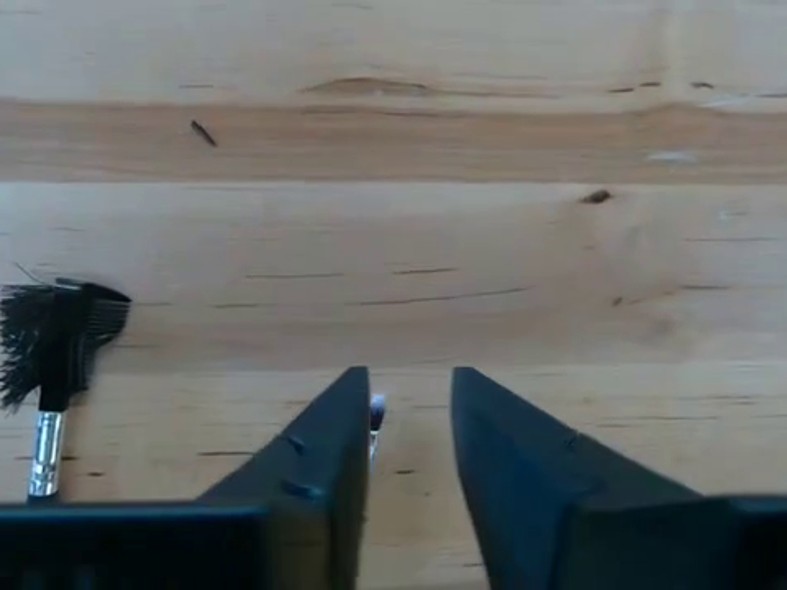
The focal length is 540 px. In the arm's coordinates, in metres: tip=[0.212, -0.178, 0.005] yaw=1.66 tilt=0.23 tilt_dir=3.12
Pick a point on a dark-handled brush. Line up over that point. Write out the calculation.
Dark-handled brush: pixel (64, 318)
Where the gripper would land: (408, 362)
Gap right in the picture ≈ -0.078 m
Gap up in the picture ≈ 0.012 m
Picture right, in the arm's axes = (cos(yaw), sin(yaw)) = (cos(1.66), sin(1.66)) = (-0.089, 0.996)
Picture up, in the arm's axes = (-sin(yaw), cos(yaw)) = (-0.996, -0.089)
Move = gap right · picture right + gap up · picture up = -0.078 · (-0.089, 0.996) + 0.012 · (-0.996, -0.089) = (-0.005, -0.079) m
New position = tip + move = (0.212, -0.178) + (-0.005, -0.079) = (0.207, -0.257) m
Length of the move = √((-0.005)² + (-0.079)²) = 0.079 m
Already lined up (within 0.02 m)? 0.079 ≥ 0.02, so no
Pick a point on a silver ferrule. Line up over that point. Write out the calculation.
Silver ferrule: pixel (50, 418)
Where the gripper would land: (408, 362)
Gap right in the picture ≈ -0.084 m
Gap up in the picture ≈ -0.012 m
Picture right, in the arm's axes = (cos(yaw), sin(yaw)) = (cos(1.66), sin(1.66)) = (-0.089, 0.996)
Picture up, in the arm's axes = (-sin(yaw), cos(yaw)) = (-0.996, -0.089)
Move = gap right · picture right + gap up · picture up = -0.084 · (-0.089, 0.996) + (-0.012) · (-0.996, -0.089) = (0.019, -0.083) m
New position = tip + move = (0.212, -0.178) + (0.019, -0.083) = (0.231, -0.261) m
Length of the move = √(0.019² + (-0.083)²) = 0.085 m
Already lined up (within 0.02 m)? 0.085 ≥ 0.02, so no
